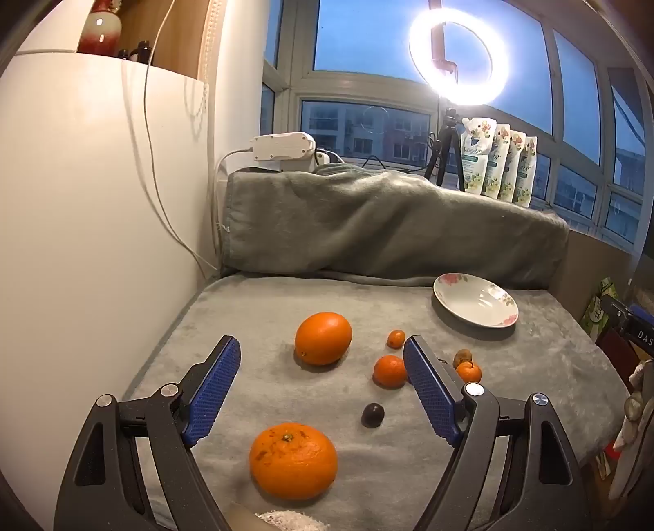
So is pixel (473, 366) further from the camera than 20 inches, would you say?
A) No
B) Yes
A
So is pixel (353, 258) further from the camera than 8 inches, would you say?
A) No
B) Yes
B
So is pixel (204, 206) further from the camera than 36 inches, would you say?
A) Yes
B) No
B
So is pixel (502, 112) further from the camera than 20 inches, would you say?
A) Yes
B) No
A
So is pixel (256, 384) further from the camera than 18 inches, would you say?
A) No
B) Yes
A
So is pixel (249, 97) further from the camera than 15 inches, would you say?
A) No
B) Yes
B
